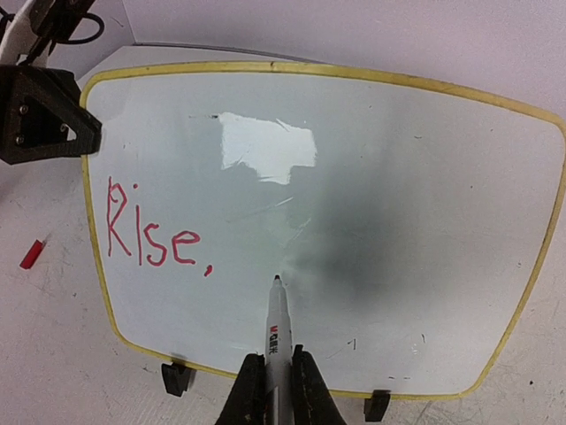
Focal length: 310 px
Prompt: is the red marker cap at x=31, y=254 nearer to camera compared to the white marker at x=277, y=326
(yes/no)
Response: no

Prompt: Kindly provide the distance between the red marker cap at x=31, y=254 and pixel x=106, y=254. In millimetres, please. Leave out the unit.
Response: 213

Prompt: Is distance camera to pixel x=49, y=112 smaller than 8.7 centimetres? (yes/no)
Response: no

